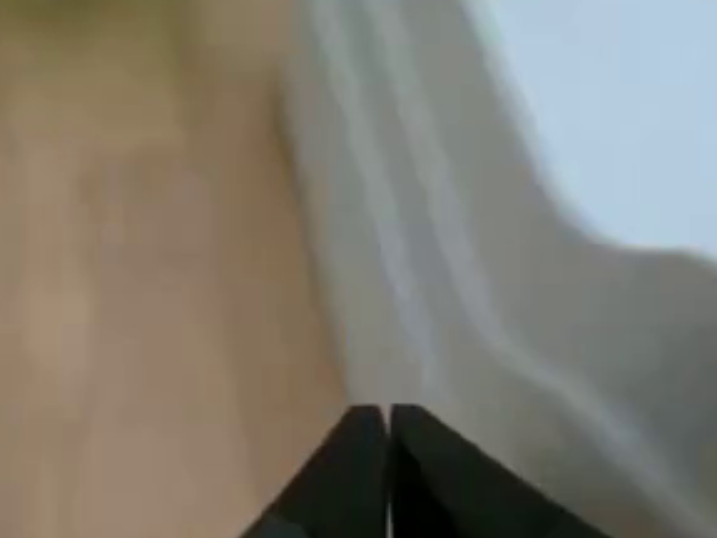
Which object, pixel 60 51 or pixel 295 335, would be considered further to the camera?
pixel 60 51

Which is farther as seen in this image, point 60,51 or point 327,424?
point 60,51

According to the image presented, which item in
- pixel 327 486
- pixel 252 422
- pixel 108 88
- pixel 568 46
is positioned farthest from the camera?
pixel 568 46

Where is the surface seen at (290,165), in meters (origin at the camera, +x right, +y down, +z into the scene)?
(-0.019, -0.027, 0.214)

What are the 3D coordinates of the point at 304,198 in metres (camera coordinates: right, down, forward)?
(-0.014, -0.018, 0.204)

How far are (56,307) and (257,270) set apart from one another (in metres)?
0.048

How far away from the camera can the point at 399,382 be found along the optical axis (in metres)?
0.157

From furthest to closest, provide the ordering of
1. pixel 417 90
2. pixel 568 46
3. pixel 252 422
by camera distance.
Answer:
pixel 568 46
pixel 252 422
pixel 417 90

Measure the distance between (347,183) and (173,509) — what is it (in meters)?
0.077

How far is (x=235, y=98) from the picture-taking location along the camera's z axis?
0.222 meters

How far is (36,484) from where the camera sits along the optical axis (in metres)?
0.157

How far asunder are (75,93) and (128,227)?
0.045 meters

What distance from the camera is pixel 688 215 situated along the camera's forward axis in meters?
0.215

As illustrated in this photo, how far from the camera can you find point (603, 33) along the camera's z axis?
0.784 ft

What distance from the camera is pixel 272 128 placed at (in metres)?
0.219

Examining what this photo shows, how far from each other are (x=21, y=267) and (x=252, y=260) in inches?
2.12

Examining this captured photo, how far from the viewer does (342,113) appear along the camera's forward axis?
17.5cm

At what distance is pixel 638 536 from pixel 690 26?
186 millimetres

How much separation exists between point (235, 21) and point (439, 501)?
19.1cm

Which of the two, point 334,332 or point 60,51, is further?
point 60,51

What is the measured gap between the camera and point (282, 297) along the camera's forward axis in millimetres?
192

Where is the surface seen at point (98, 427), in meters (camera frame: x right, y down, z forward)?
(-0.055, 0.033, 0.166)

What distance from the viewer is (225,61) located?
0.749ft
